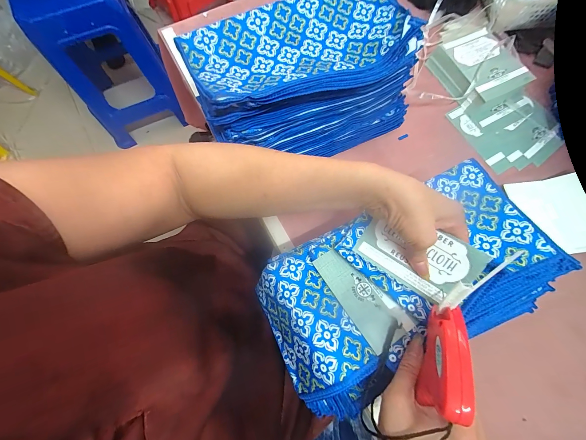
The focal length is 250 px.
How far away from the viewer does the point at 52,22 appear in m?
0.769

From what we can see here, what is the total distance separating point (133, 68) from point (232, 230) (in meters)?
1.353

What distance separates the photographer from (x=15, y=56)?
4.323 feet

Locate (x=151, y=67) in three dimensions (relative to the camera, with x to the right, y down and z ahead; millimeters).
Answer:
(-547, -589, 974)

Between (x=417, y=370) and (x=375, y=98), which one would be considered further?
(x=375, y=98)

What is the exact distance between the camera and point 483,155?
47.5cm

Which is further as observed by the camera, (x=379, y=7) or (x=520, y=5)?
(x=520, y=5)

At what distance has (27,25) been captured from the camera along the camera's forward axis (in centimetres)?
77.2

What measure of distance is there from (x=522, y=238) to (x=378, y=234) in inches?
6.39

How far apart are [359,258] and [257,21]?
1.119 feet

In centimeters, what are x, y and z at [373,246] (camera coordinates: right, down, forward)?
(9.7, 3.2, 30.4)

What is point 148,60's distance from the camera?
3.114 ft

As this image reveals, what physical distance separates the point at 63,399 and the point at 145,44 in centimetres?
112.6

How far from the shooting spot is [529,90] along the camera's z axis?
52.4 cm

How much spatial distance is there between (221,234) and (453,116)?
0.508 metres

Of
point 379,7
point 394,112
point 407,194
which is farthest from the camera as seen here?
point 394,112

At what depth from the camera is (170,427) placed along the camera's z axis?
0.605 ft

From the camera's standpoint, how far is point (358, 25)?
0.369 m

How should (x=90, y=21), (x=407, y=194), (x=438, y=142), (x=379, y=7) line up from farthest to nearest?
(x=90, y=21)
(x=438, y=142)
(x=379, y=7)
(x=407, y=194)

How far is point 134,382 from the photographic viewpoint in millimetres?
180

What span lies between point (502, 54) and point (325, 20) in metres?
0.404

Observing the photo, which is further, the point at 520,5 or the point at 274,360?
the point at 520,5

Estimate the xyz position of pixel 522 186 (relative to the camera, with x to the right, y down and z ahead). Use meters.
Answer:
(0.401, -0.059, 0.441)
